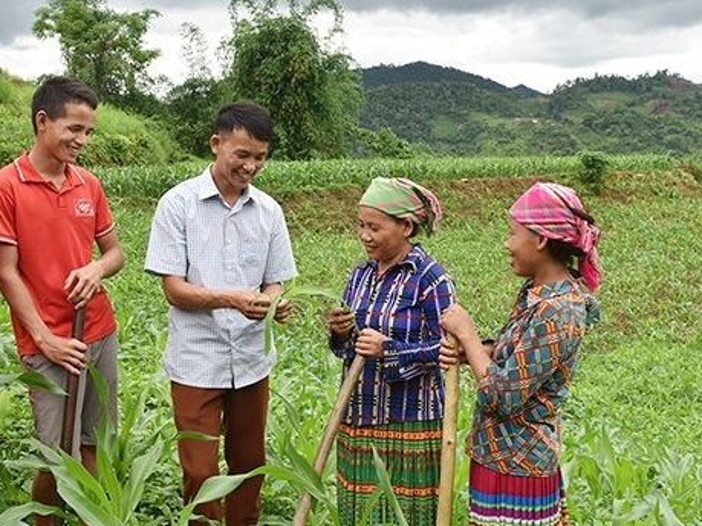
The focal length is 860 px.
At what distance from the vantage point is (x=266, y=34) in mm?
25175

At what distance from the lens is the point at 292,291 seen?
2.79m

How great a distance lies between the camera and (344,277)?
11947mm

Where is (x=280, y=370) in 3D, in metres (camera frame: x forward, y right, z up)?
(6.35, -0.52, -0.80)

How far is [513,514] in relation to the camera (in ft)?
7.96

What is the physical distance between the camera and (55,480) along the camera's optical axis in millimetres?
2628

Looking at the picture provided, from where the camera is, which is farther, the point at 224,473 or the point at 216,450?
the point at 224,473

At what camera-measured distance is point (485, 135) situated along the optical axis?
7471 centimetres

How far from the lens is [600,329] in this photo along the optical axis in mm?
11085

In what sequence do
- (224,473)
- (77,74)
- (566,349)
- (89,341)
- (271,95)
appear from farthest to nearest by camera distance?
(77,74) > (271,95) > (224,473) > (89,341) > (566,349)

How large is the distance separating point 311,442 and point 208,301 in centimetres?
112

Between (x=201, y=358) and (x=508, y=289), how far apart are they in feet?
32.1

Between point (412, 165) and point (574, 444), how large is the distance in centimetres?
1464

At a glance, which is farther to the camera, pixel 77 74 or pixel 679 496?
pixel 77 74

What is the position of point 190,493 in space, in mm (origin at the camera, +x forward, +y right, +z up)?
(2945, -552, -792)

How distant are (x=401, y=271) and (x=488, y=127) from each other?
77.7 metres

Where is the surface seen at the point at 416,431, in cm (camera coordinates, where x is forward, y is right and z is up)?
(272, 21, -54)

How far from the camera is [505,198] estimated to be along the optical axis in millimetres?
19326

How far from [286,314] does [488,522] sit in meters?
0.96

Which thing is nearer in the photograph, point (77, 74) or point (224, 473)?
point (224, 473)

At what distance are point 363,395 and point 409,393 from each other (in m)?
0.15

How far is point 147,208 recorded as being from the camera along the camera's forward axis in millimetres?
14594

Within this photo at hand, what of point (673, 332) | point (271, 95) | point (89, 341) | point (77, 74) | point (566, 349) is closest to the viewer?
point (566, 349)
